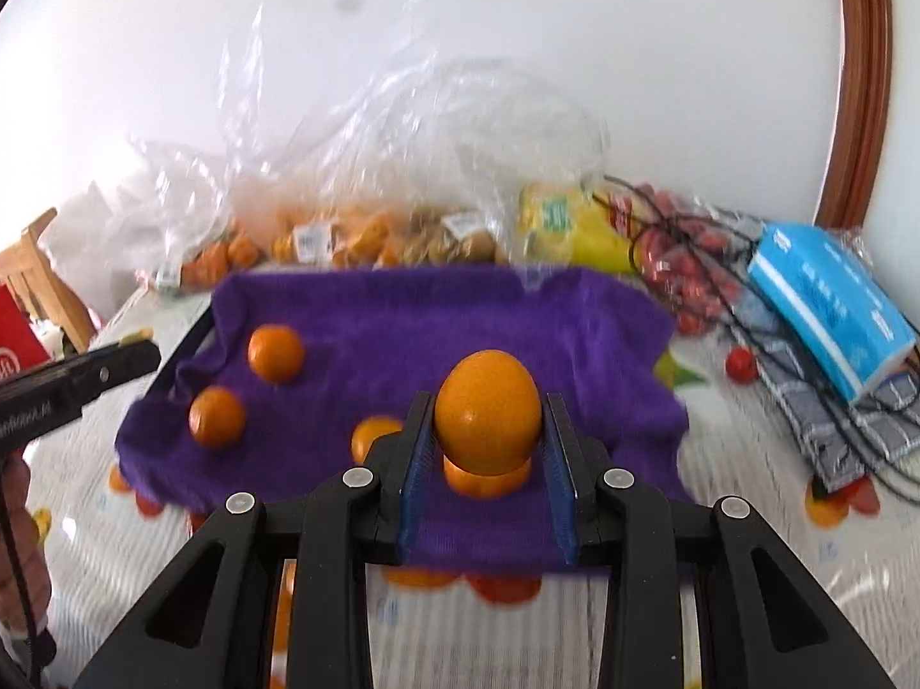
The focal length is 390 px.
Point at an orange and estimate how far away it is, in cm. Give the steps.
Pixel: (489, 400)
Edge pixels: (434, 412), (541, 412)
Apparent size = 541 - 434 = 107 px
True size ≈ 2.9 cm
Depth = focal length * true size / apparent size = 390 * 2.9 / 107 = 10.6 cm
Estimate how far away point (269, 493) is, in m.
0.188
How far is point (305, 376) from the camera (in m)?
0.264
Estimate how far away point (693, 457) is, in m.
0.203
